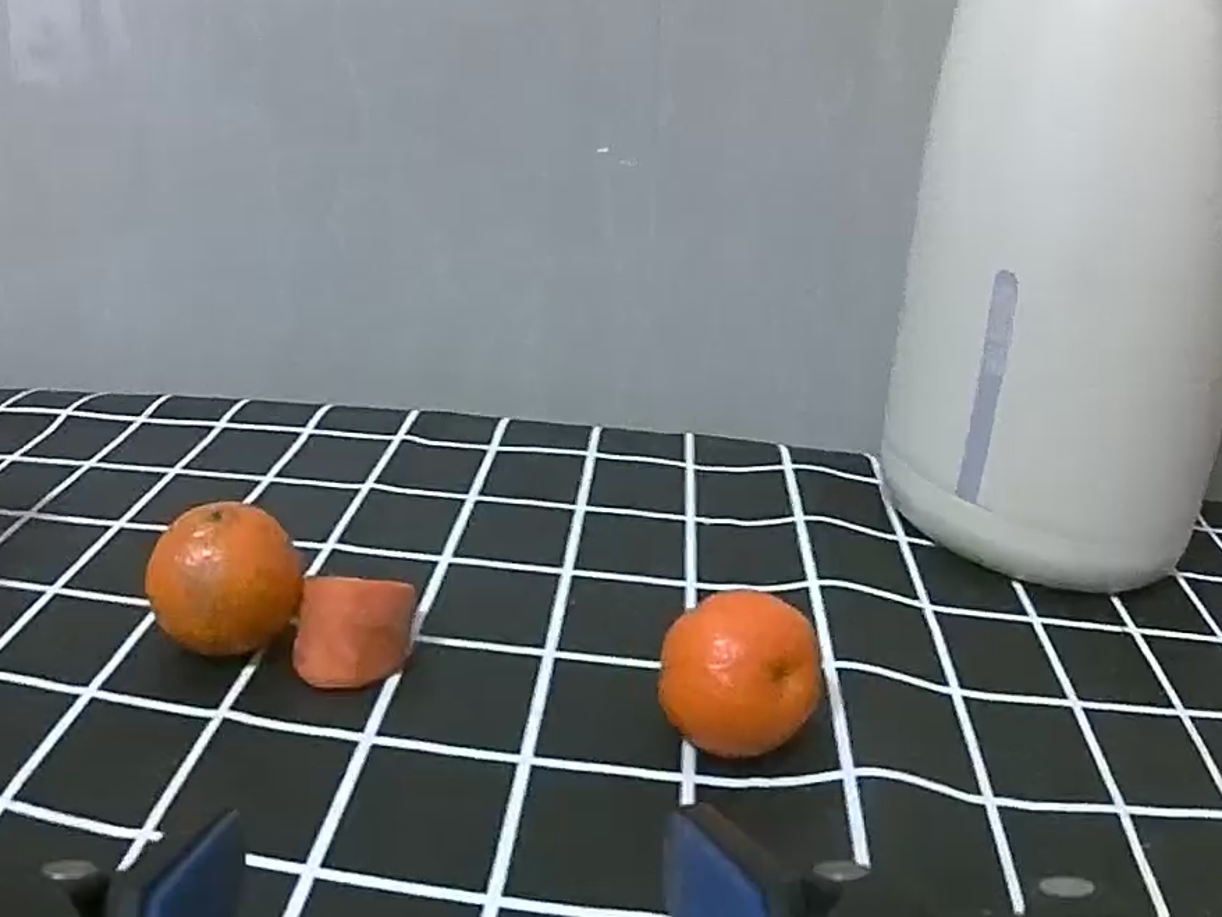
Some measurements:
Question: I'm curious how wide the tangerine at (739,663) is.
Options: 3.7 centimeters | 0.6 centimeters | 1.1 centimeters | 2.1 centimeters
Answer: 3.7 centimeters

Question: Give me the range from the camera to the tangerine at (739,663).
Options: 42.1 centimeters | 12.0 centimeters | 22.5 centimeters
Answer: 22.5 centimeters

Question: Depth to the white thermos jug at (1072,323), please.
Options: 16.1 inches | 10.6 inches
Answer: 10.6 inches

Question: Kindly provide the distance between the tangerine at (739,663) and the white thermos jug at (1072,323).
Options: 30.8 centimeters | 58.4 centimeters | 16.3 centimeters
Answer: 16.3 centimeters

